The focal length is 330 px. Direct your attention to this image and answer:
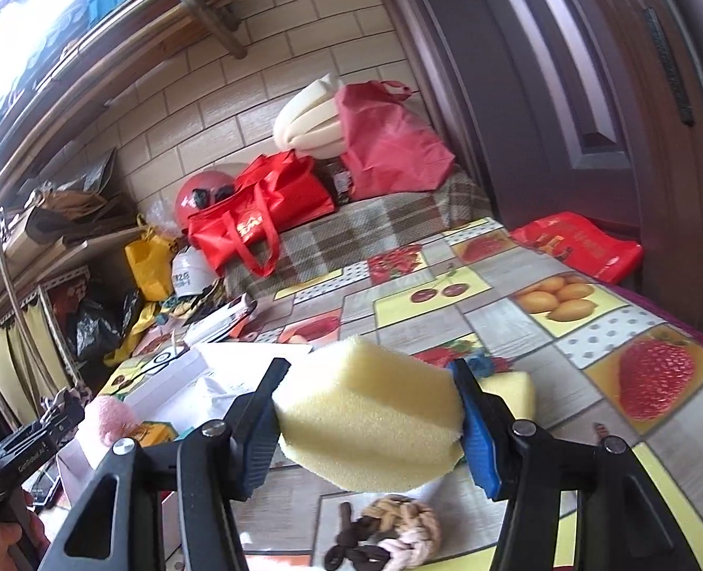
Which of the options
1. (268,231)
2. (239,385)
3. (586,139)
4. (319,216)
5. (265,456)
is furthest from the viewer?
(319,216)

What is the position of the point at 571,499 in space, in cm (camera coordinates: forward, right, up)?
(11.8, 11.7, -11.8)

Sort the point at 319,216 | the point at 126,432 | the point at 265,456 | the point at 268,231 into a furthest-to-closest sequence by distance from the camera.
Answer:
1. the point at 319,216
2. the point at 268,231
3. the point at 126,432
4. the point at 265,456

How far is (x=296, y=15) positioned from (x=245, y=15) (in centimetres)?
21.5

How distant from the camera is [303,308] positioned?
59.9 cm

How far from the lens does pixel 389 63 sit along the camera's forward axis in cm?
98.0

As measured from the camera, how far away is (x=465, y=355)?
294mm

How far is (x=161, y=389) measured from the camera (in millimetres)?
403

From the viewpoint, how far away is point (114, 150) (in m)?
1.043

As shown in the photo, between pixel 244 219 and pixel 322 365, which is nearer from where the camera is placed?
pixel 322 365

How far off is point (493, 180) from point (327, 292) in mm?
502

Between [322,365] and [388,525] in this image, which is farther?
[388,525]

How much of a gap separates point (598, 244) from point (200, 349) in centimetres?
78.2

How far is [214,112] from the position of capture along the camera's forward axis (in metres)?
1.033

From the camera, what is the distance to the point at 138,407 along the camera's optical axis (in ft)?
1.202

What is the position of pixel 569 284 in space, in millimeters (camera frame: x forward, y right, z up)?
(314, 247, 0)

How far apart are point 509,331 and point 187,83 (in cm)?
136.0

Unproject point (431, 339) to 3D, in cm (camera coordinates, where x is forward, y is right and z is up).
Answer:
(34.6, 8.6, -5.9)

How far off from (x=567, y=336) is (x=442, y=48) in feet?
2.695

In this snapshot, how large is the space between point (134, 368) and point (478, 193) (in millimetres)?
894

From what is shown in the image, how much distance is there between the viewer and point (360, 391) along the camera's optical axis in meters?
0.082

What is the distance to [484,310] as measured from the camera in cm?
35.0

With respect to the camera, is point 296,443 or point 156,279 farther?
point 156,279
